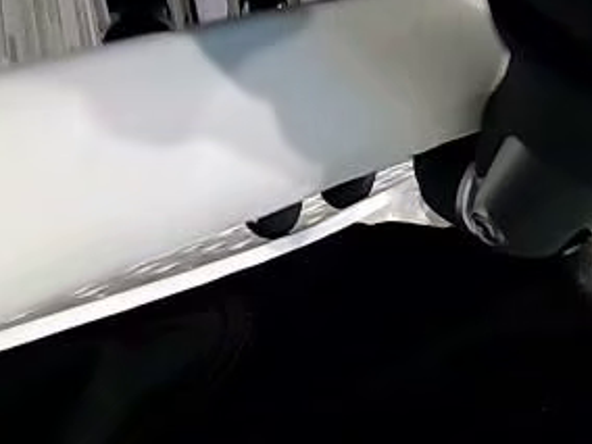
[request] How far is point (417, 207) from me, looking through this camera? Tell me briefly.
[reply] Roughly 8 in from the viewpoint.
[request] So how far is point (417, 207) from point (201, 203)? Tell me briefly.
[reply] Somewhere around 4 in.
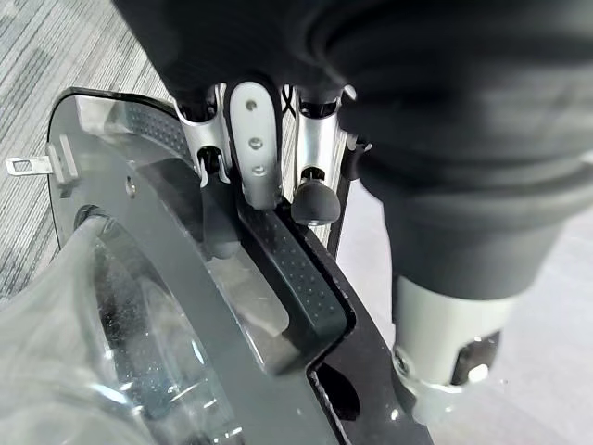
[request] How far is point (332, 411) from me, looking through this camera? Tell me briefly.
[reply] Roughly 4 in from the viewpoint.
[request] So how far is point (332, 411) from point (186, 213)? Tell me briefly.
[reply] Somewhere around 4 in.
